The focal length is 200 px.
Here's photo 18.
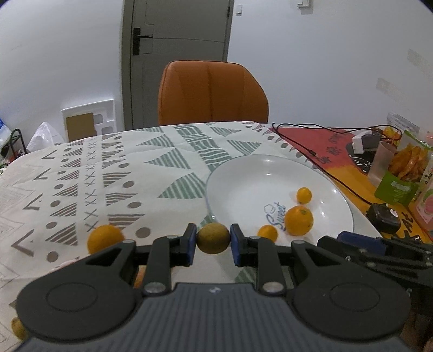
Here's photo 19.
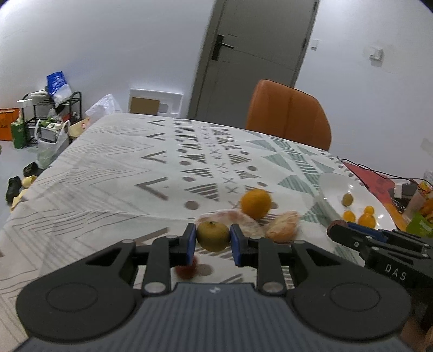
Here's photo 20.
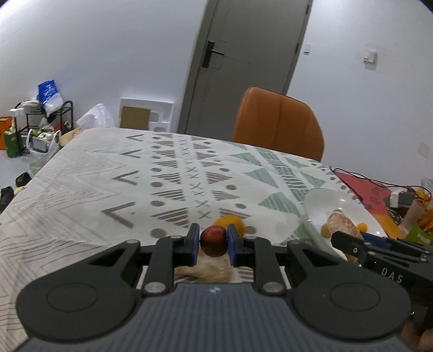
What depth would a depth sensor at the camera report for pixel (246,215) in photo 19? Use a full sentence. Pixel (246,215) in photo 19 has a depth from the camera of 24.5 cm.
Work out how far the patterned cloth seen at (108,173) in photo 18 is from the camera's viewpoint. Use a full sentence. From where the picture was taken, the patterned cloth seen at (108,173) in photo 18 is about 30.4 cm away.
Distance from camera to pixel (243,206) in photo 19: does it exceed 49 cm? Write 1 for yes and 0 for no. 0
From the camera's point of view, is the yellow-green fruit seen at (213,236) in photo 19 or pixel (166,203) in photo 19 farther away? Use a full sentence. Between pixel (166,203) in photo 19 and the yellow-green fruit seen at (213,236) in photo 19, the one lying at greater depth is pixel (166,203) in photo 19.
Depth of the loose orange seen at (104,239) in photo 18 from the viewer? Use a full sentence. In camera coordinates, the loose orange seen at (104,239) in photo 18 has a depth of 17.6 cm.
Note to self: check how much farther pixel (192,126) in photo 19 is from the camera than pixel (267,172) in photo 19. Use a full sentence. Pixel (192,126) in photo 19 is farther from the camera than pixel (267,172) in photo 19 by 11.2 cm.
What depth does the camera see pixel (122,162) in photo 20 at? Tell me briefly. Pixel (122,162) in photo 20 sits 34.0 cm from the camera.
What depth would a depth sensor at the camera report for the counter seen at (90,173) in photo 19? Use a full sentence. Along the camera's viewing axis, the counter seen at (90,173) in photo 19 is 25.4 cm out.
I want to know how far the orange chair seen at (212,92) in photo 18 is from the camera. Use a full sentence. The orange chair seen at (212,92) in photo 18 is at a depth of 76.9 cm.
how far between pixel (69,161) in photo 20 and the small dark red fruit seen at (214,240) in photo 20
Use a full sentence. The real-world distance between pixel (69,161) in photo 20 and the small dark red fruit seen at (214,240) in photo 20 is approximately 32.7 cm.
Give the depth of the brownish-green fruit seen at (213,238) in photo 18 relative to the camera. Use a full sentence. The distance between the lens and the brownish-green fruit seen at (213,238) in photo 18 is 13.1 cm.
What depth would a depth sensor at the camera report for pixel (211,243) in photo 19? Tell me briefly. Pixel (211,243) in photo 19 is at a depth of 13.0 cm.
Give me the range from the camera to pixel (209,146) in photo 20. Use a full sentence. Looking through the camera, pixel (209,146) in photo 20 is about 48.5 cm away.
